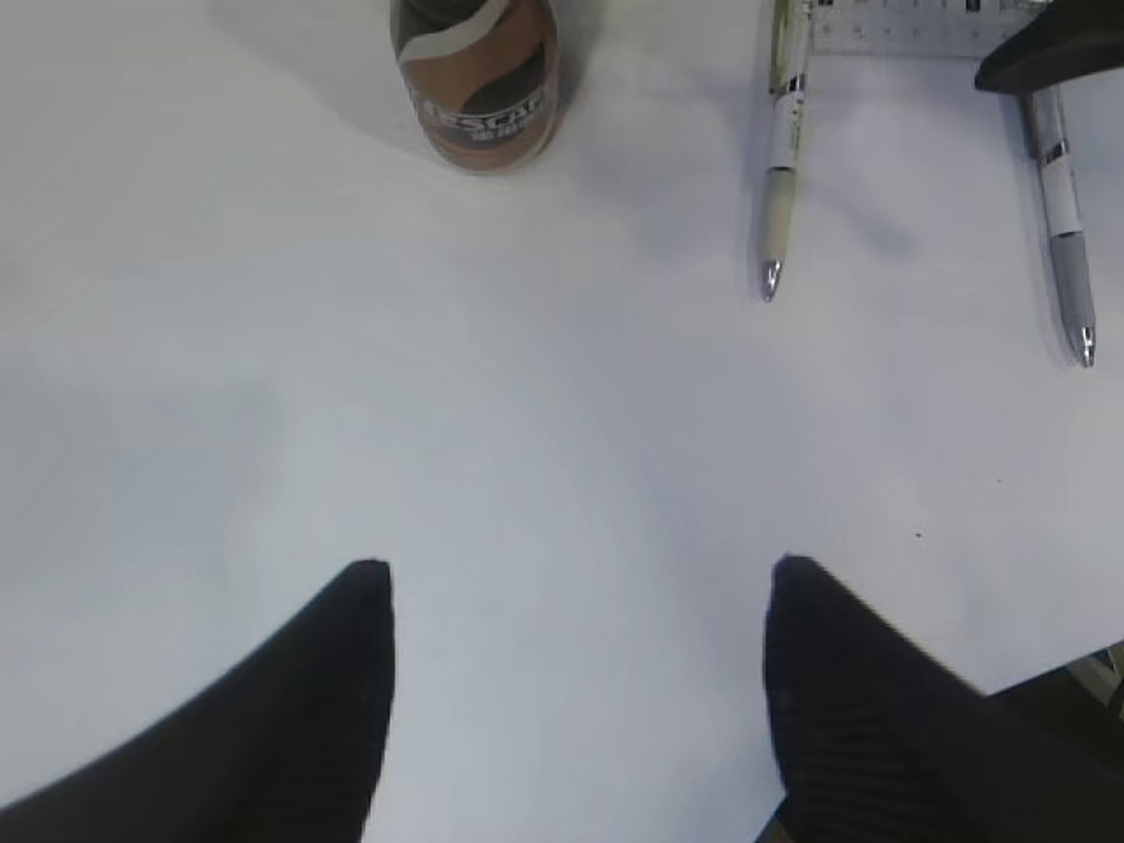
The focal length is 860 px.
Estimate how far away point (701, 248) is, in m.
0.36
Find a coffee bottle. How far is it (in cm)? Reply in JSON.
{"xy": [478, 60], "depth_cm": 27.0}
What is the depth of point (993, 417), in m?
0.36
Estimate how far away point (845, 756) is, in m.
0.09
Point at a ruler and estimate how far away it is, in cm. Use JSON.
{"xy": [852, 27], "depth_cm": 37.3}
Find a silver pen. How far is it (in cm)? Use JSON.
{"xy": [770, 244], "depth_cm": 35.9}
